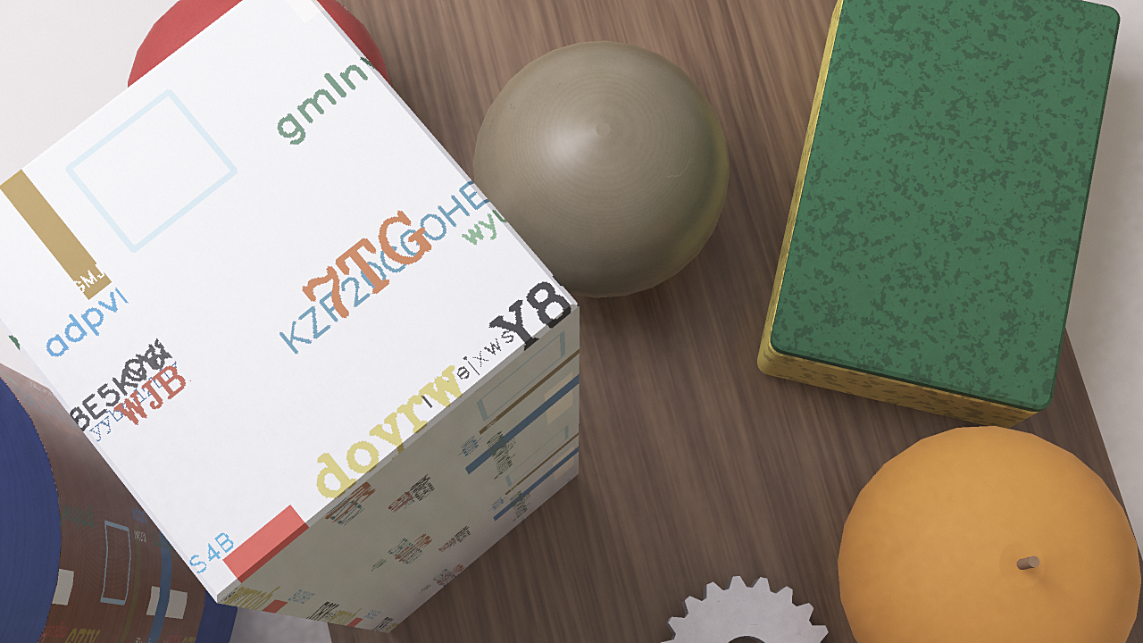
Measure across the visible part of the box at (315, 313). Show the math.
Real size ≈ 6.6 cm
Edges: (114, 471), (477, 187)
Size in pixels = √((477 - 114)² + (471 - 187)²) = 461 px
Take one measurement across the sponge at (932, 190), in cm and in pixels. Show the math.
Real size ≈ 7.4 cm
Edges: (800, 161), (1083, 223)
Size in pixels = √((1083 - 800)² + (223 - 161)²) = 290 px
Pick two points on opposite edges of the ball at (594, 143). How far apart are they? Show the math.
Real size ≈ 6.4 cm
Edges: (527, 65), (693, 258)
Size in pixels = √((693 - 527)² + (258 - 65)²) = 255 px
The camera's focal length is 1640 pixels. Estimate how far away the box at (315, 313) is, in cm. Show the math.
Depth = focal length × real size / size in pixels = 1640 × 6.6 / 461 = 23.5 cm
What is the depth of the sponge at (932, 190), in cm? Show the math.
Depth = focal length × real size / size in pixels = 1640 × 7.4 / 290 = 41.8 cm
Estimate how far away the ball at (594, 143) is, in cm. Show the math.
Depth = focal length × real size / size in pixels = 1640 × 6.4 / 255 = 41.2 cm
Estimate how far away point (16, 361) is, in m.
0.452
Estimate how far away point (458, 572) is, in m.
0.434
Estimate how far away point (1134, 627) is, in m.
0.436
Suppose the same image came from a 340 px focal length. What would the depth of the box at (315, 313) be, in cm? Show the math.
Depth = focal length × real size / size in pixels = 340 × 6.6 / 461 = 4.9 cm
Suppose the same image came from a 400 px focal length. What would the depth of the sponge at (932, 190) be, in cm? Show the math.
Depth = focal length × real size / size in pixels = 400 × 7.4 / 290 = 10.2 cm
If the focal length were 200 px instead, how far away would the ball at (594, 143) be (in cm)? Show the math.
Depth = focal length × real size / size in pixels = 200 × 6.4 / 255 = 5.0 cm
